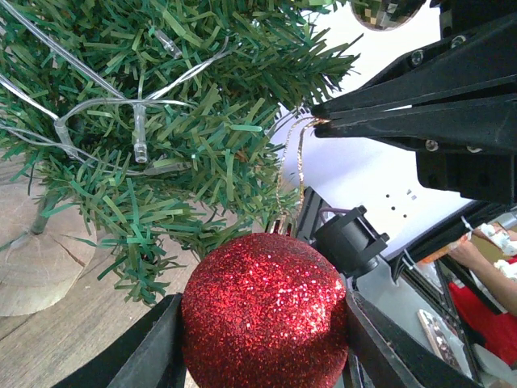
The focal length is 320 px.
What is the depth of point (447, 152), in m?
0.146
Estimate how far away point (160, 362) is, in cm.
6.0
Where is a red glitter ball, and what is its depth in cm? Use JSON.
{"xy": [265, 315], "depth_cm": 7.1}
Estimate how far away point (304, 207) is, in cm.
70.4
